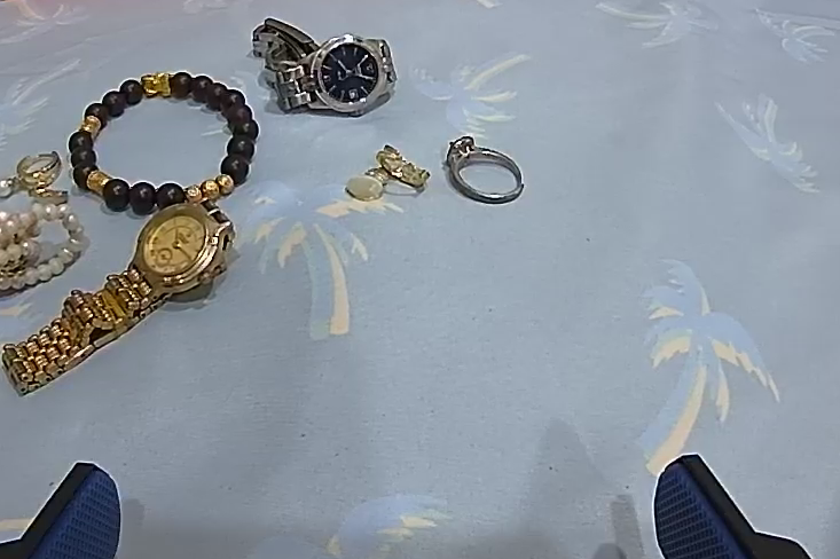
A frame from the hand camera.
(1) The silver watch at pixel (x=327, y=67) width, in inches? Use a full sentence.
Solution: To fit around the silver watch at pixel (x=327, y=67), the fingers should spread 0.9 inches.
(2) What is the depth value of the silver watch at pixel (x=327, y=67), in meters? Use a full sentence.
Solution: The distance between the lens and the silver watch at pixel (x=327, y=67) is 0.212 meters.
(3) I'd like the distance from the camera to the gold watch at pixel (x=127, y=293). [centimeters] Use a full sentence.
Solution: Measured from the camera, the gold watch at pixel (x=127, y=293) is 16.1 centimeters away.
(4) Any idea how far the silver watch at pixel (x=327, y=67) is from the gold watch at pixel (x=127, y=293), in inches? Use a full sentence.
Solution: A straight line from the silver watch at pixel (x=327, y=67) to the gold watch at pixel (x=127, y=293) would be 3.8 inches long.
